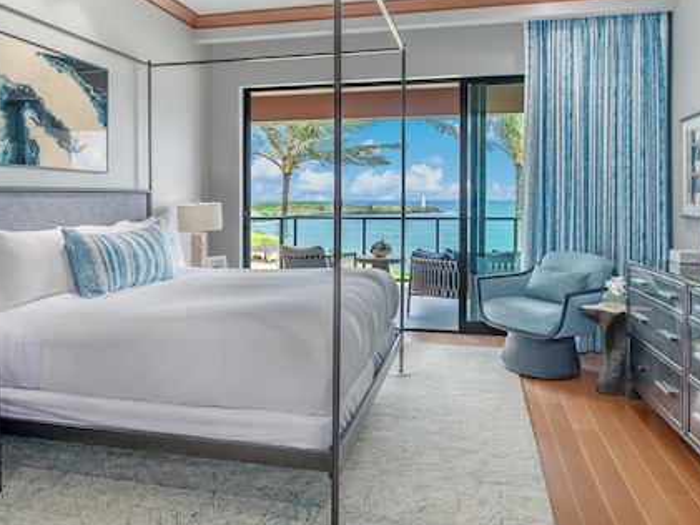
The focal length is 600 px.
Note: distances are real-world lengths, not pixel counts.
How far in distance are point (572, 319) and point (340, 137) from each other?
2569 millimetres

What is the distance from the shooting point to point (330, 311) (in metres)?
2.56

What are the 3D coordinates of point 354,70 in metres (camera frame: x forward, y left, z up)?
(5.44, -0.05, 1.78)

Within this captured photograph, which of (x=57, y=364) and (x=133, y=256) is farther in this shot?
(x=133, y=256)

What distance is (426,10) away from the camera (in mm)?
4972

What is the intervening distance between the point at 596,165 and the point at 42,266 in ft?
13.5

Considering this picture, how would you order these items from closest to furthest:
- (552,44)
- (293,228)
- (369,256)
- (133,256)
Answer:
(133,256), (552,44), (369,256), (293,228)

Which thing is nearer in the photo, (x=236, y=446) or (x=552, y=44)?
(x=236, y=446)

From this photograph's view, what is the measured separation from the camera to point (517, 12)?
15.8 ft

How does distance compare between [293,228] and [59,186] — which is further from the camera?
[293,228]

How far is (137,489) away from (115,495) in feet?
0.30

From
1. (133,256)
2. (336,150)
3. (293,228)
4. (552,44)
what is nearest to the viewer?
(336,150)

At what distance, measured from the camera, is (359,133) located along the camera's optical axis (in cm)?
762

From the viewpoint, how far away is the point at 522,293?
4.67m

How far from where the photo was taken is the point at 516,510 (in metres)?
2.43

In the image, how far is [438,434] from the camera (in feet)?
10.5

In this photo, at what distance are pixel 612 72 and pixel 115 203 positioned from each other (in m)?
3.99

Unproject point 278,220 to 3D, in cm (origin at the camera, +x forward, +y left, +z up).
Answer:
(642, 77, 46)

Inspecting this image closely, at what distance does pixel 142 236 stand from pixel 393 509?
88.1 inches

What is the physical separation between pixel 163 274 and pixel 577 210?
3307mm

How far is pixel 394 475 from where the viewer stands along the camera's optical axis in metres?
2.72

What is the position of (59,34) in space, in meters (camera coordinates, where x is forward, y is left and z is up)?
(3.71, 1.84, 1.45)

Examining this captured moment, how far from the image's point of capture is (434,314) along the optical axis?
6.30 metres
